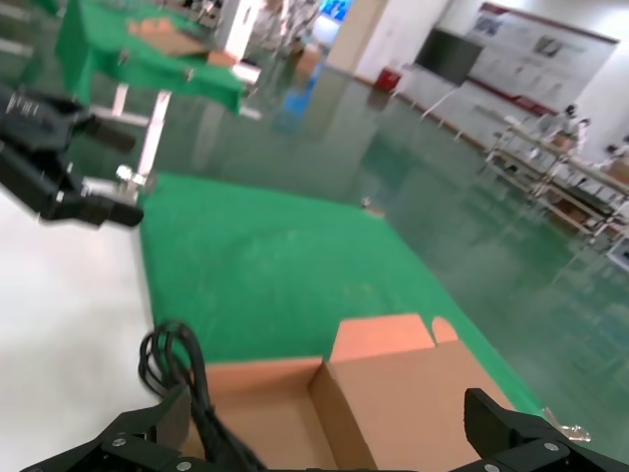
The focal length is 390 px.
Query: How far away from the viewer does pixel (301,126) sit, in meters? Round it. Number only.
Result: 3.8
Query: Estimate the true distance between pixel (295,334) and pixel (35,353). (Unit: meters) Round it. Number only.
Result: 0.3
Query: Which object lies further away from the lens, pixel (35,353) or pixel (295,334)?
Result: pixel (295,334)
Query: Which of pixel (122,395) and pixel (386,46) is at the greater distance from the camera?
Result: pixel (386,46)
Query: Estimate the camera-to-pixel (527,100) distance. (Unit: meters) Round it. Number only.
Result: 5.6
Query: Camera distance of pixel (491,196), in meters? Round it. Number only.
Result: 4.6
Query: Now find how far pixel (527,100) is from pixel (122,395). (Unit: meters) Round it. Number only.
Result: 6.6
